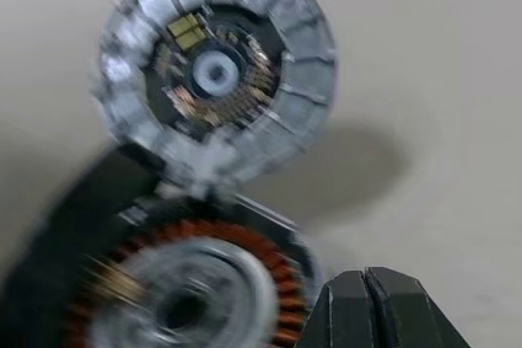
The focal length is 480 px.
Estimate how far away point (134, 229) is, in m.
0.169
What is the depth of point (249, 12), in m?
0.177
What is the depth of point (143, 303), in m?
0.159
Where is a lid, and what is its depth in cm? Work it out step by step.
Location: (218, 74)
Endpoints: (111, 132), (319, 10)
Size in the image = √((319 - 111)² + (132 - 10)²) = 241 px
Actual size ≈ 8.9 cm
Distance = focal length · actual size / size in the image = 480 · 8.9 / 241 = 17.7 cm
